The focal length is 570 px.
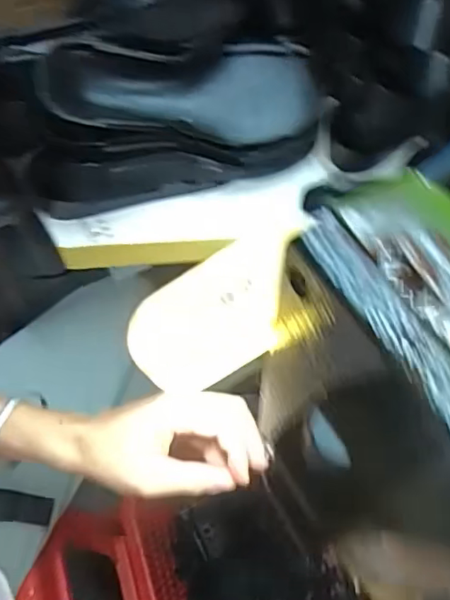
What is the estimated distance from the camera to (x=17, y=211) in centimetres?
132.4

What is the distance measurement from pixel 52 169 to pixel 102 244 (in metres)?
0.08

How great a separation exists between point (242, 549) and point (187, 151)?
732 millimetres

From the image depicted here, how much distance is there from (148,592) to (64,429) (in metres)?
0.59

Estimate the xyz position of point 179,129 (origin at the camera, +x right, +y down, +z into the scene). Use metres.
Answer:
(-0.038, -0.152, 0.509)

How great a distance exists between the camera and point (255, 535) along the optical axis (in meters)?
0.98

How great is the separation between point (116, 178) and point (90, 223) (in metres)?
0.06

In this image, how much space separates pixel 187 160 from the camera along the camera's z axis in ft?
1.71

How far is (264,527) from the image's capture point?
97.3cm

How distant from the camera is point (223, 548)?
98.9 centimetres

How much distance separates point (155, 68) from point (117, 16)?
122mm

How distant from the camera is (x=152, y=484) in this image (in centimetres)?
38.5

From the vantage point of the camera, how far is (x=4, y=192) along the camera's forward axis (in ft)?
4.29

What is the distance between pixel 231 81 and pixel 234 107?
0.02m

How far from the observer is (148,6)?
0.58 m

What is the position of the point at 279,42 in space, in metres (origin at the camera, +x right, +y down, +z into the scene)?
(0.053, -0.242, 0.529)

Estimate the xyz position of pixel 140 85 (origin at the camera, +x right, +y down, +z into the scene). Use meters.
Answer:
(-0.072, -0.189, 0.508)

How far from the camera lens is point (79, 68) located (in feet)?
1.64
